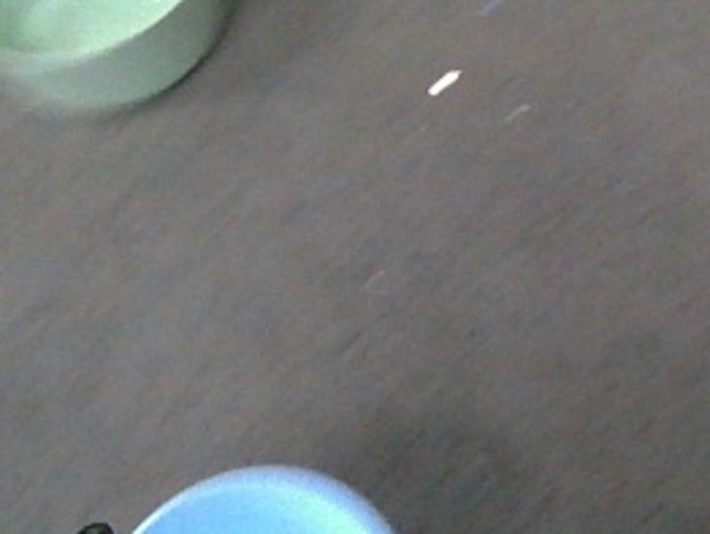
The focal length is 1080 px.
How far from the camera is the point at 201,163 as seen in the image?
0.46 meters

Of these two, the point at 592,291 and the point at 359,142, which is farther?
the point at 359,142

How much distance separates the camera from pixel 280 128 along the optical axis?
1.515 feet

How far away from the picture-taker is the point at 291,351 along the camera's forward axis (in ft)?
1.30

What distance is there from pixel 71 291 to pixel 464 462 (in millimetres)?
172

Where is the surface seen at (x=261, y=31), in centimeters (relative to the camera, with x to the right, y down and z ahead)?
(-4.1, -10.6, 49.8)

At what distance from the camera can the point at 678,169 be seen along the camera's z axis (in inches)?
16.23

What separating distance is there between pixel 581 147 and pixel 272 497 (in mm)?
223

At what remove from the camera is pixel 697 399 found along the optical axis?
0.35 meters

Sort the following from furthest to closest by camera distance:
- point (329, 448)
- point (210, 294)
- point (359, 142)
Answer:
1. point (359, 142)
2. point (210, 294)
3. point (329, 448)

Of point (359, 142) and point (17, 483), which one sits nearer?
point (17, 483)

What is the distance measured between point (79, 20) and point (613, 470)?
12.90 inches

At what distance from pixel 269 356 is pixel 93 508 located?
0.260ft

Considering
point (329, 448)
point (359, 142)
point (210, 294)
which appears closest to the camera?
point (329, 448)

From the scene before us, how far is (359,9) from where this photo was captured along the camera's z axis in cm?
49.6

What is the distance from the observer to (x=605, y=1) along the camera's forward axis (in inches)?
18.60

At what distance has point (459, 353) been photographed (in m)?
0.38

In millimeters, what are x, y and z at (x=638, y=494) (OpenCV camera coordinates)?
(92, 74, 340)

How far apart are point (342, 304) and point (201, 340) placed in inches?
2.10

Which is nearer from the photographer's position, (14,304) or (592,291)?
(592,291)

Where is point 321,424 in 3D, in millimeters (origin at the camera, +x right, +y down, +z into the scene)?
(-11, 55, 377)

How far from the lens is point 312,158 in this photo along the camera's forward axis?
44.9 centimetres

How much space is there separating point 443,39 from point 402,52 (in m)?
0.02
